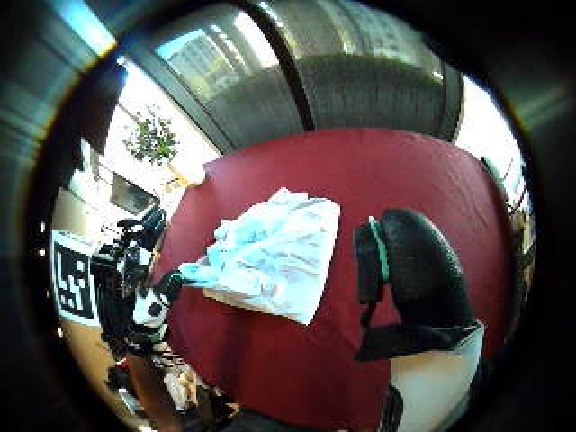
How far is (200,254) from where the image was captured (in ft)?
1.023

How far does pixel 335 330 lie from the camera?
157 mm

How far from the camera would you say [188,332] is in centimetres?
22.0

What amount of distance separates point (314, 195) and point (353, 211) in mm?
87

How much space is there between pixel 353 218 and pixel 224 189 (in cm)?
36.5

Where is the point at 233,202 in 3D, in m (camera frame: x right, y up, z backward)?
(-0.122, 0.062, -0.360)

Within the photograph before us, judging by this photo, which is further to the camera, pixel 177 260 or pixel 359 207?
pixel 177 260

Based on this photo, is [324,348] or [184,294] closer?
[324,348]

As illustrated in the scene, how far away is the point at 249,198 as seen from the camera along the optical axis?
13.55 inches

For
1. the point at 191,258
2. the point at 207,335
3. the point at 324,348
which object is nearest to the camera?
the point at 324,348

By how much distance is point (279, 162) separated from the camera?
0.376 m

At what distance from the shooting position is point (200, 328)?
0.218 metres

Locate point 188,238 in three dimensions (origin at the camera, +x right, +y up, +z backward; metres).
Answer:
(-0.264, -0.038, -0.361)

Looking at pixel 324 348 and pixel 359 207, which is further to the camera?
pixel 359 207

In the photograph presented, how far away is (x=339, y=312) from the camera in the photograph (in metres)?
0.168

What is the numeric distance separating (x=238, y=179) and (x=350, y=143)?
344 mm

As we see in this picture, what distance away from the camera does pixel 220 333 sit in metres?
0.203

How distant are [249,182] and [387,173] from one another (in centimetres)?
35.0

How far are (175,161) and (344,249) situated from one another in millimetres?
576

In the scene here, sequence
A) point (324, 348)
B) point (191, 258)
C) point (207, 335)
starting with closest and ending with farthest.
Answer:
point (324, 348)
point (207, 335)
point (191, 258)

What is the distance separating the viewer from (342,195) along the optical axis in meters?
0.257

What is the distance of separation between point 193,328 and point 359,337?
0.311 meters

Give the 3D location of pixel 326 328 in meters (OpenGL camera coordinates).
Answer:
(0.068, -0.146, -0.162)
